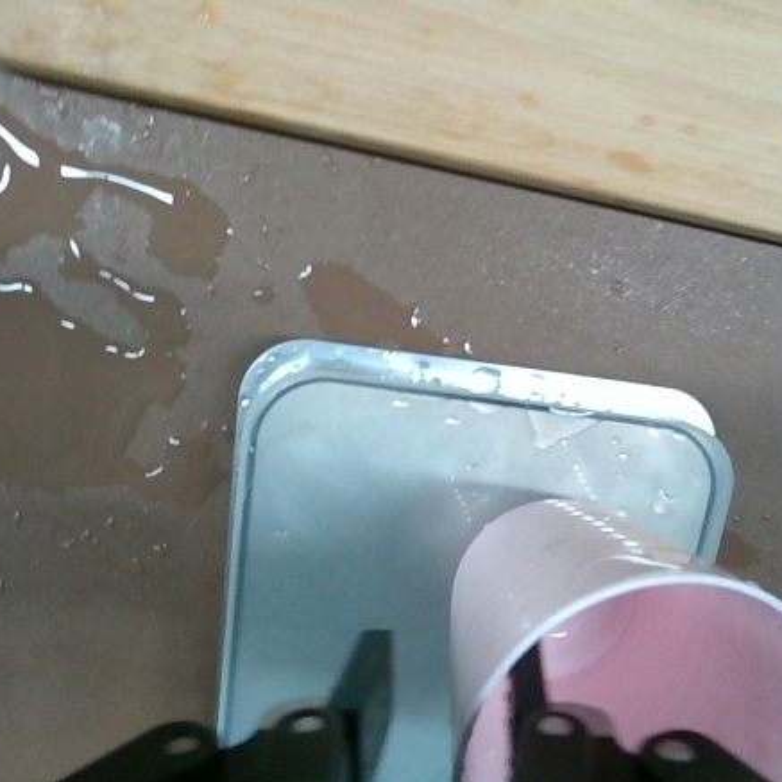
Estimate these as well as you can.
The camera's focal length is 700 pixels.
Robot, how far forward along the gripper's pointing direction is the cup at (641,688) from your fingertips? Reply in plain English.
2.8cm ahead.

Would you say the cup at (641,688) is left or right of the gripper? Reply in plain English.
I'm going with right.

